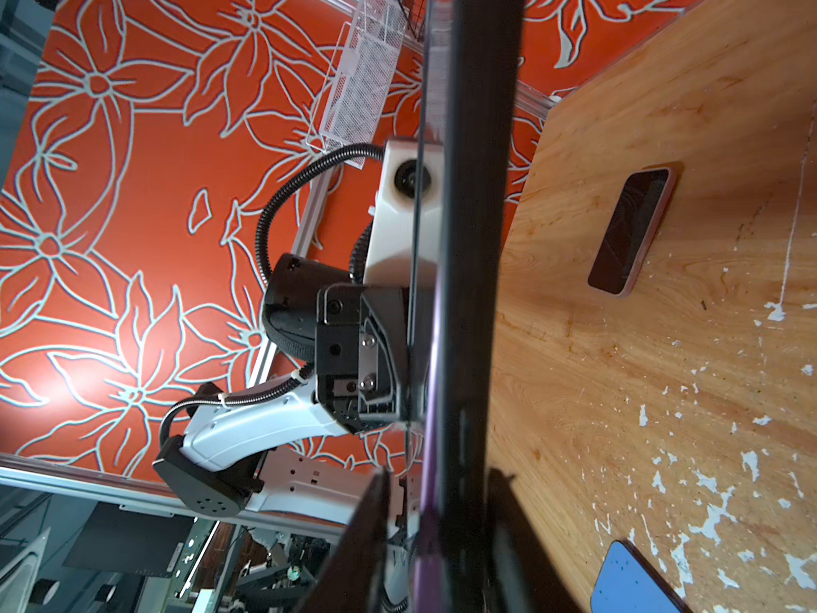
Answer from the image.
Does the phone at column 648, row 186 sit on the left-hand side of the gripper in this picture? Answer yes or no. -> No
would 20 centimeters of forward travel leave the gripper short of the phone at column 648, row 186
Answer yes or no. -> Yes
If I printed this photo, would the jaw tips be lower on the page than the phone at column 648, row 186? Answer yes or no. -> Yes
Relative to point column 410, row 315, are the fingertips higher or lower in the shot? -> Lower
